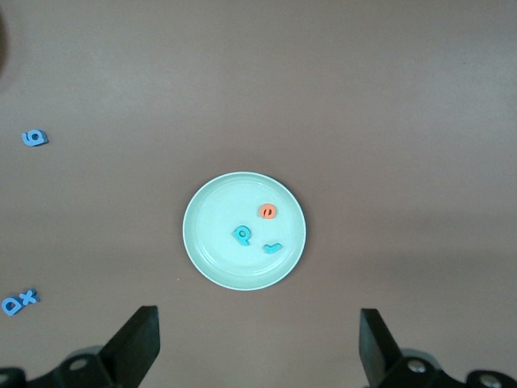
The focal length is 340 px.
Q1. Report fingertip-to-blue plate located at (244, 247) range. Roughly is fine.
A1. Close to 0.42 metres.

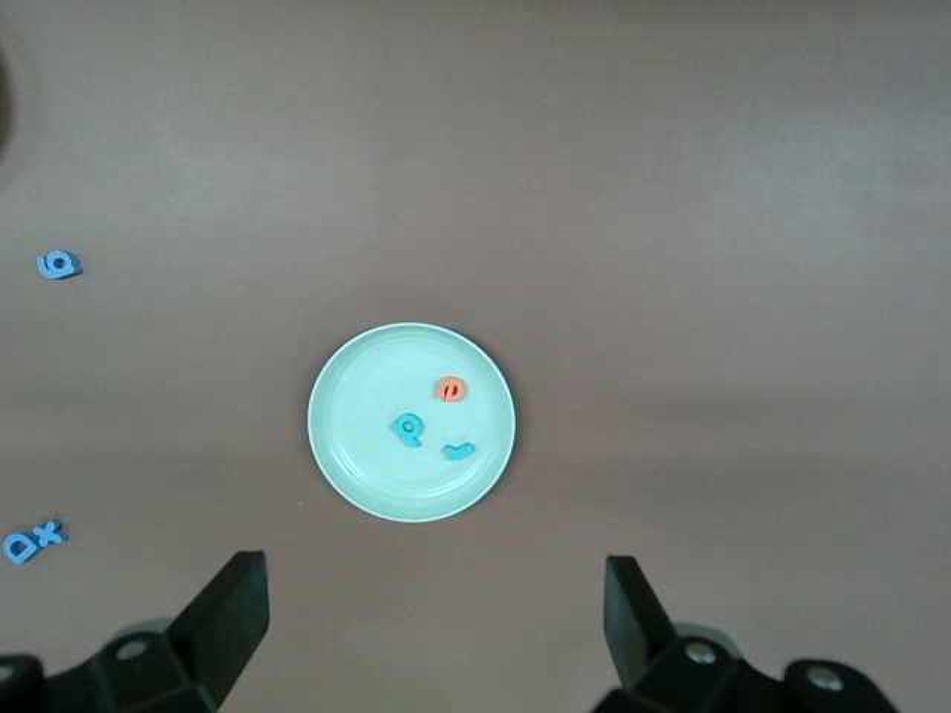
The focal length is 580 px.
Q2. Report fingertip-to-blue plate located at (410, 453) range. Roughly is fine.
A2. Close to 0.42 metres.

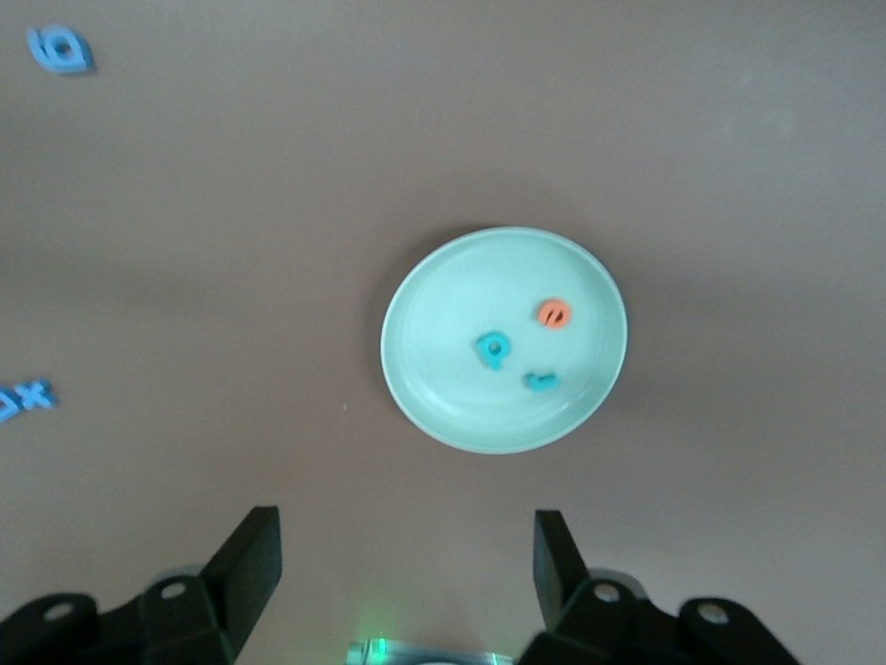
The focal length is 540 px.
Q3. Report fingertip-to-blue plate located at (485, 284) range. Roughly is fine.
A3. Close to 0.29 metres.

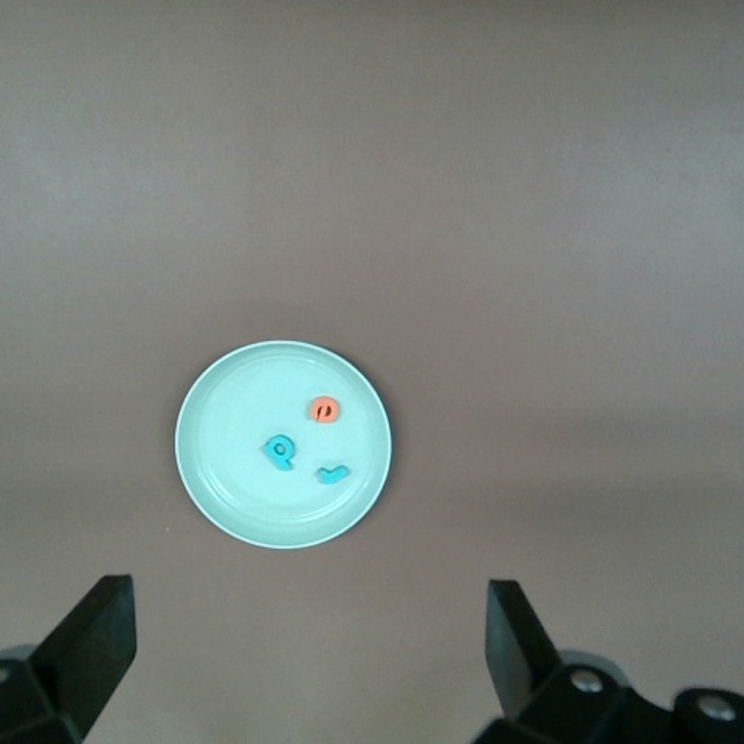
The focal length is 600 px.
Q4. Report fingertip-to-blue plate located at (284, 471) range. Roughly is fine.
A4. Close to 0.42 metres.

